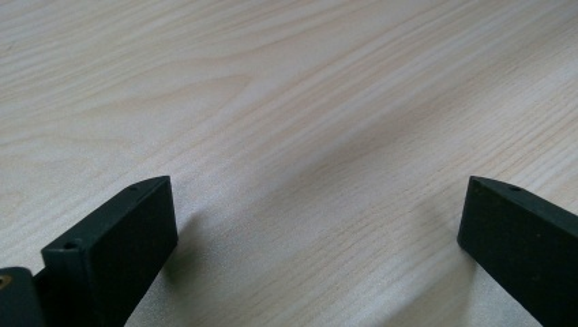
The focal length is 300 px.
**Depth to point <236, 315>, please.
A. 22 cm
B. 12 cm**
B. 12 cm

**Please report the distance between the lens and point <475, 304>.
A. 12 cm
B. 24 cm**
A. 12 cm

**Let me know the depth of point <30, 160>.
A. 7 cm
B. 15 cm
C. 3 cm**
B. 15 cm

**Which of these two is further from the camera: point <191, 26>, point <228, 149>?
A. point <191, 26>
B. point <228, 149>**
A. point <191, 26>

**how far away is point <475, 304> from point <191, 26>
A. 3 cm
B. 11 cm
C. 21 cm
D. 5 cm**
C. 21 cm

